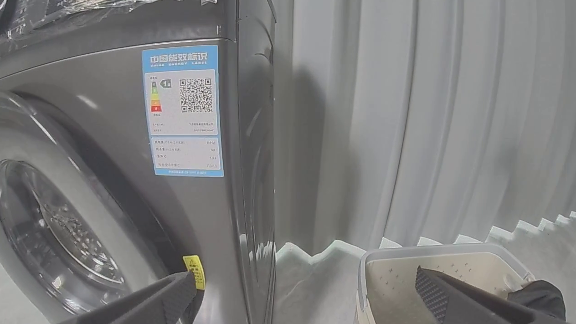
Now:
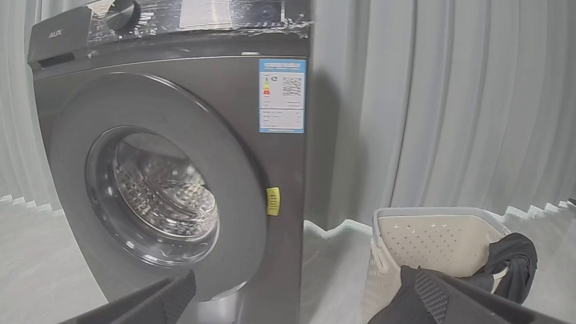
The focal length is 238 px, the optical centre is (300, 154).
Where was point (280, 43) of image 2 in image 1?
[178, 20]
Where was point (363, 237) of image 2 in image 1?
[354, 263]
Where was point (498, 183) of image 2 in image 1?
[508, 197]
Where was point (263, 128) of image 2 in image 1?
[159, 169]
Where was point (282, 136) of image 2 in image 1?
[191, 181]
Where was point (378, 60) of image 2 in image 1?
[372, 56]
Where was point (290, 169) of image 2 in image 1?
[212, 230]
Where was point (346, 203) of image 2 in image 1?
[333, 225]
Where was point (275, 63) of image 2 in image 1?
[166, 55]
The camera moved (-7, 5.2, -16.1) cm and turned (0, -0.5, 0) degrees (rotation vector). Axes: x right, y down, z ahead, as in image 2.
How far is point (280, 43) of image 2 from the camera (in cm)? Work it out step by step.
Match in image 1: (178, 20)
Lens distortion: too large to triangulate
Estimated depth ≈ 31.9 cm
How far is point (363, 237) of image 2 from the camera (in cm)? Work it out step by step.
Match in image 1: (354, 263)
Lens distortion: too large to triangulate
Estimated depth ≈ 104.9 cm
